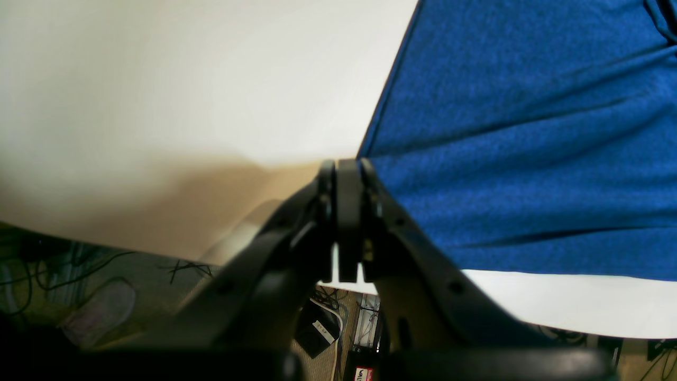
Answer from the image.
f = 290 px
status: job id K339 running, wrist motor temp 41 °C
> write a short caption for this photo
a black gripper reaches over a white table with a blue cloth spread on it.
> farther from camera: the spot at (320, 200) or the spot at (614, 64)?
Comparing how far the spot at (320, 200) and the spot at (614, 64) are from the camera, the farther is the spot at (614, 64).
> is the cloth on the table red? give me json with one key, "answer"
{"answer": "no"}
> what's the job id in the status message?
it's K339
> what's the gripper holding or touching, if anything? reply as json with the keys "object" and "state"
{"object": "blue cloth", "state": "at or just above its edge, can't tell if it's touching"}
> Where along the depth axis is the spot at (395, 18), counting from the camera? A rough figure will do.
Relative to the camera, the spot at (395, 18) sits at a depth of 17cm.
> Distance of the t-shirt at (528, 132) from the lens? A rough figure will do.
The z-distance from the camera to the t-shirt at (528, 132) is 19cm.
